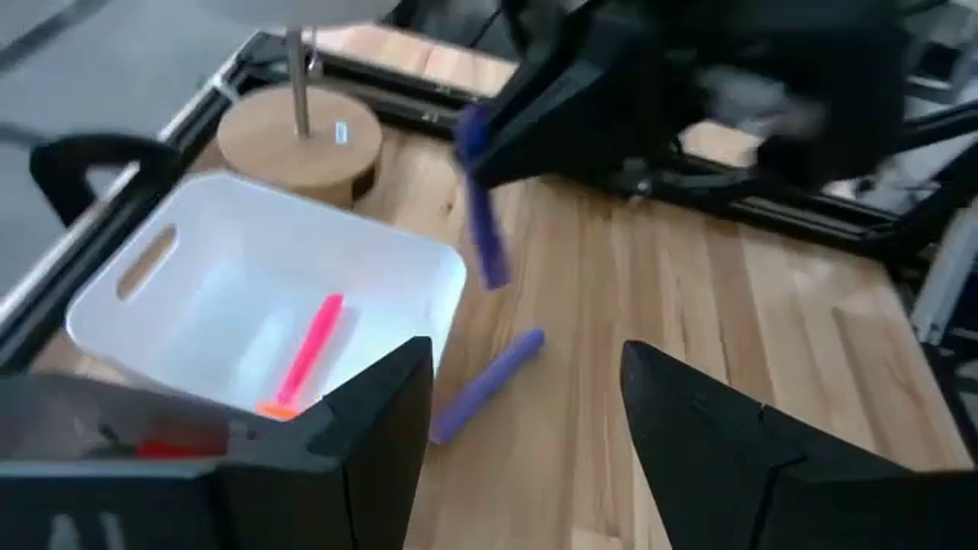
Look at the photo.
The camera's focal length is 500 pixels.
Operator: Suppose something hits the purple marker located at (x=450, y=420) on the side opposite the pink highlighter located at (x=291, y=387). Does the purple marker located at (x=450, y=420) move right or left in the image?
Robot: left
Operator: If the image gets a direction arrow showing which way the gripper must move to reach the purple marker located at (x=450, y=420), does it point right or left?
Robot: left
